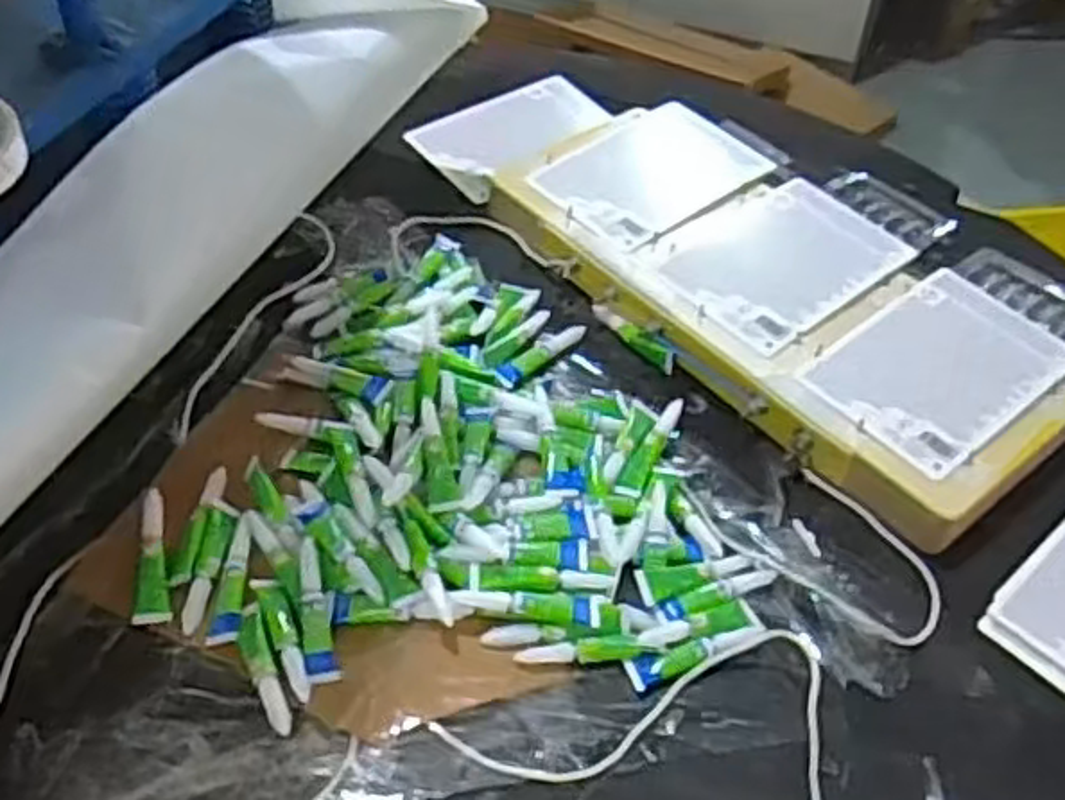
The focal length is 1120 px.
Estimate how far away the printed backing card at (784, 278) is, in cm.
80.5
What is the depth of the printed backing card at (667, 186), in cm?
87.4
